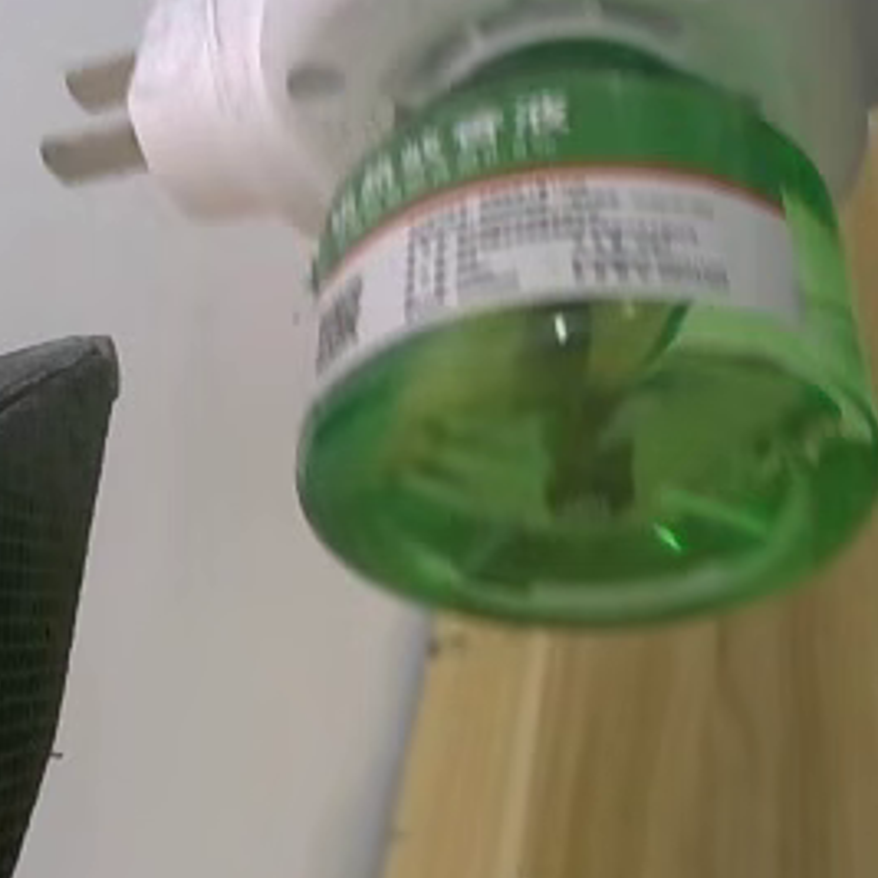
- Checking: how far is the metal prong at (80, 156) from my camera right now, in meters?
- 0.142 meters
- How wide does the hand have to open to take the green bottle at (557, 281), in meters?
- 0.039 meters
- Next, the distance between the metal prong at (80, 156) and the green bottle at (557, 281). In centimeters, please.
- 7.6 centimeters
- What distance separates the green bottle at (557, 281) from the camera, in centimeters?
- 8.4 centimeters
